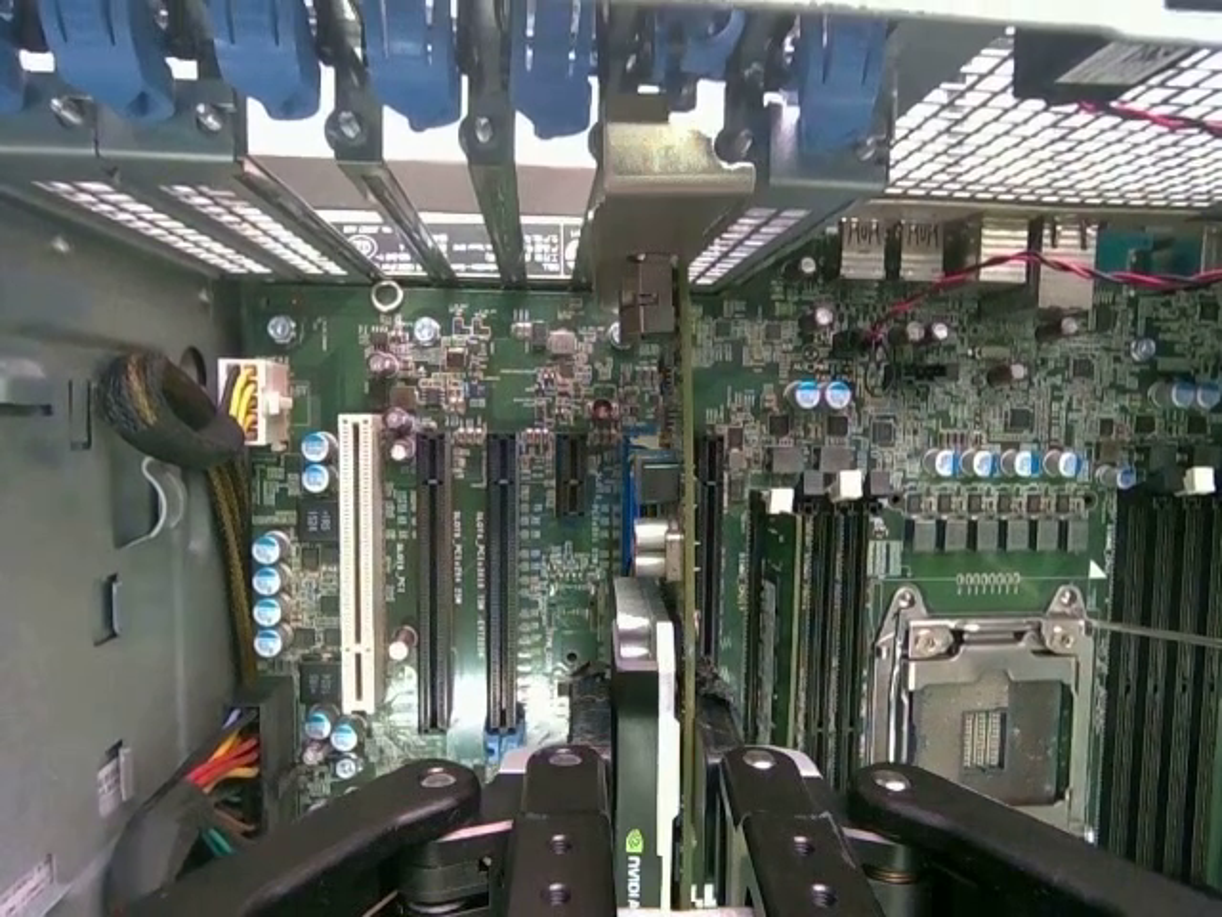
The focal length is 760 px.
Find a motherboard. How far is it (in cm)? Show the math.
Location: (936, 587)
Endpoints: (254, 497), (1209, 573)
Size in pixels = sqrt((1209 - 254)**2 + (573 - 497)**2) = 958 px
True size ~ 30.7 cm
Distance = focal length * true size / size in pixels = 760 * 30.7 / 958 = 24.4 cm
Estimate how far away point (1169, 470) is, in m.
0.231
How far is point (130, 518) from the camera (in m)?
0.172
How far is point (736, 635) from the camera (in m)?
0.235
